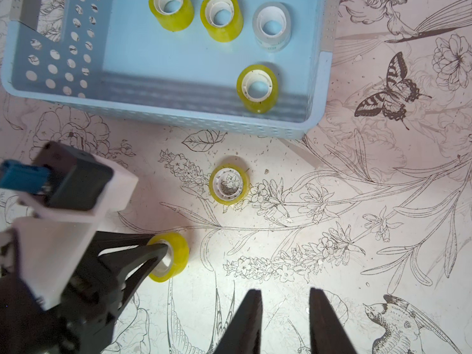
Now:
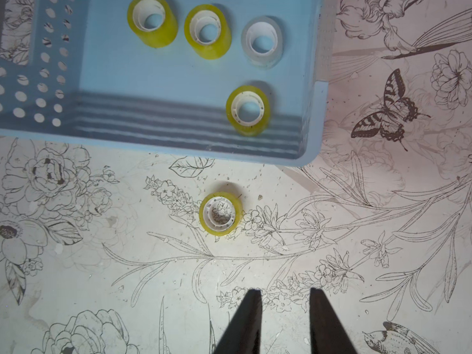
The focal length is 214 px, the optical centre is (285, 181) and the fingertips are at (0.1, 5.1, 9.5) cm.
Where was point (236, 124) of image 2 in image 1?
[246, 100]
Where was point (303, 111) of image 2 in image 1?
[309, 88]
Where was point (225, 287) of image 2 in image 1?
[232, 256]
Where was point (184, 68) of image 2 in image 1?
[198, 50]
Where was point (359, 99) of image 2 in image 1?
[362, 80]
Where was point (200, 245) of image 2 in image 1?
[209, 215]
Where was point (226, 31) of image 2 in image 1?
[238, 15]
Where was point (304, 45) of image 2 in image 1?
[311, 29]
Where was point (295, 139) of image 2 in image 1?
[301, 116]
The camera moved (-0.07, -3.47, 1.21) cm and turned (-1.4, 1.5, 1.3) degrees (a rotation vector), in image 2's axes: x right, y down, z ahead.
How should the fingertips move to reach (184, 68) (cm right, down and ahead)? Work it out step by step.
Same point in image 1: (198, 50)
Lens distortion: small, but non-square pixels can throw off triangulation
Estimated depth: about 25.5 cm
Right of the camera: about -12.0 cm
Down from the camera: about -12.5 cm
From the fingertips = (right, down, depth) - fingertips = (-12.0, -12.5, 25.5) - (0.1, 5.1, 9.5) = (-12.1, -17.6, 16.0) cm
Between the fingers? no
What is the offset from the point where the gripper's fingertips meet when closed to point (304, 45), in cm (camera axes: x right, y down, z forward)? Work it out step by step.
Same point in image 1: (311, 29)
Lens distortion: small, but non-square pixels can throw off triangulation
Estimated depth: about 25.2 cm
Right of the camera: about 2.2 cm
Down from the camera: about -15.0 cm
From the fingertips = (right, down, depth) - fingertips = (2.2, -15.0, 25.2) - (0.1, 5.1, 9.5) = (2.1, -20.1, 15.7) cm
Between the fingers? no
